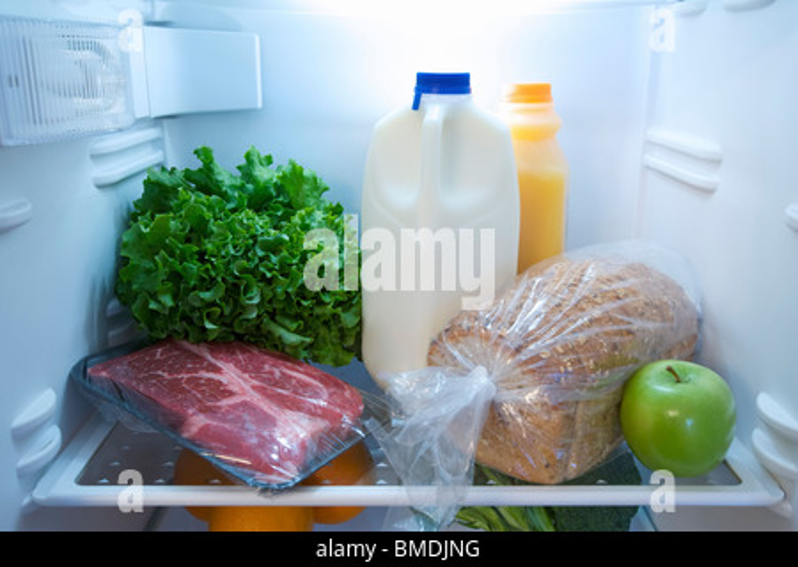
- closest between the spot at (318,256) and the green apple: green apple
- Euclidean the clear plastic packaging seen at (541,372)–the green apple seen at (678,417) (cm): 10
- the green vegetable seen at (243,259) camera distance (cm): 89
- the raw red steak range from camera (cm): 85
